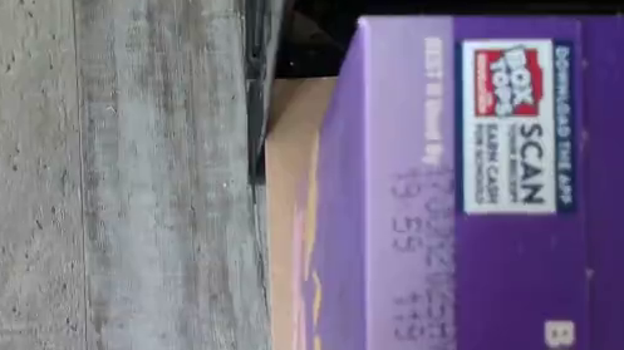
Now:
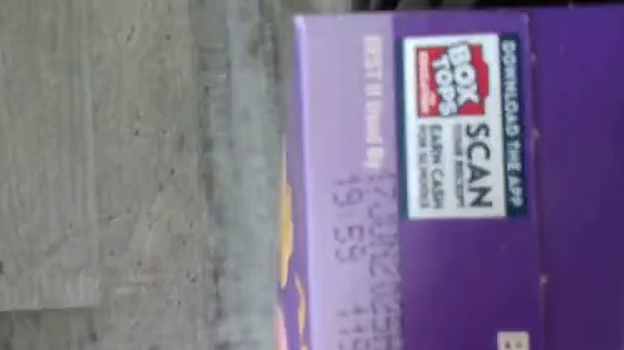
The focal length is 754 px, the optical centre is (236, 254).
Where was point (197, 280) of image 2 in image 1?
[78, 327]
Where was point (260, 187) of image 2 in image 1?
[148, 226]
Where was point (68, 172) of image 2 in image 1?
out of view
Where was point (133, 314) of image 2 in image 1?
out of view
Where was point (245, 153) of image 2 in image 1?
[132, 190]
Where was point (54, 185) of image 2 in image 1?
out of view
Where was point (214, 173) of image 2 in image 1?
[98, 211]
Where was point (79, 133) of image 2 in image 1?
out of view
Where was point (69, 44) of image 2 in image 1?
out of view
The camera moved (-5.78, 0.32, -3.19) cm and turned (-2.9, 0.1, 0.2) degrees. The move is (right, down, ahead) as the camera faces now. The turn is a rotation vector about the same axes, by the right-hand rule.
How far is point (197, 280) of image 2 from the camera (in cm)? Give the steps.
Same point in image 1: (78, 327)
Lens distortion: small
Corrected for the turn = (78, 327) rotated by (2.9, -0.1, -0.2) degrees = (77, 289)
Shift in x = 77 - 197 = -120 px
Pixels from centre = 77 - 236 = -159 px
Depth = (focal length × move right - pixels from centre × move ahead) / shift = (754 × (-5.78) - (-159) × (-3.19)) / (-120) = (-4358.12 - 507.21) / (-120) = -4865.33 / (-120) = 40.5 cm
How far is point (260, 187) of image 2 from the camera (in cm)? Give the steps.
Same point in image 1: (148, 226)
Lens distortion: small
Corrected for the turn = (148, 226) rotated by (2.9, -0.1, -0.2) degrees = (146, 188)
Shift in x = 146 - 260 = -114 px
Pixels from centre = 146 - 236 = -90 px
Depth = (focal length × move right - pixels from centre × move ahead) / shift = (754 × (-5.78) - (-90) × (-3.19)) / (-114) = (-4358.12 - 287.1) / (-114) = -4645.22 / (-114) = 40.7 cm
